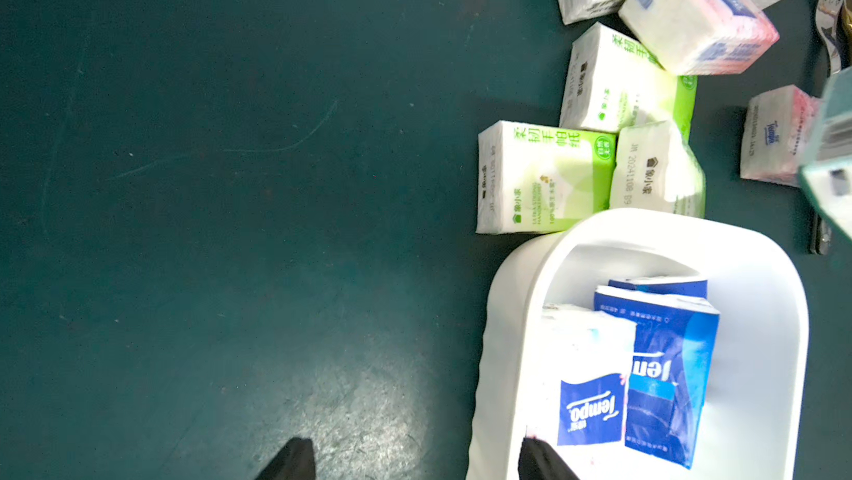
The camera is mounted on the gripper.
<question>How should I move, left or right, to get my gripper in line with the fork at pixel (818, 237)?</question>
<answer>right</answer>
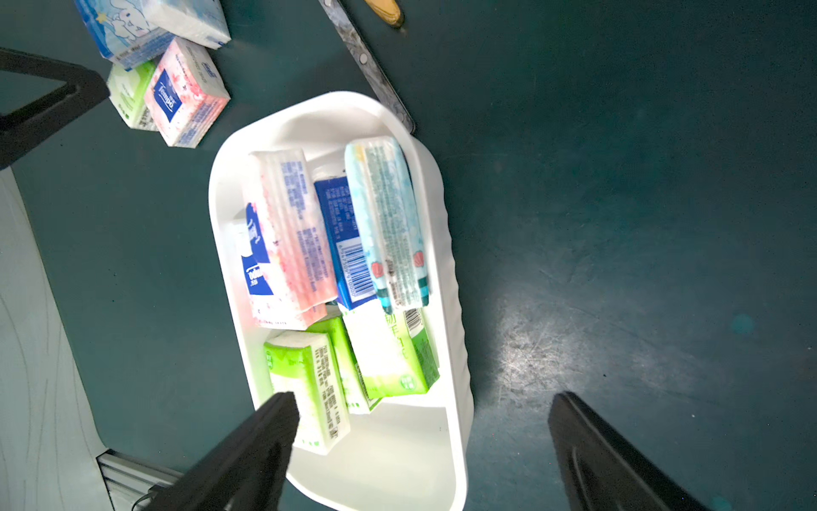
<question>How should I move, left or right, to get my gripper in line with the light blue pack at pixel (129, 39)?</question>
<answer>left</answer>
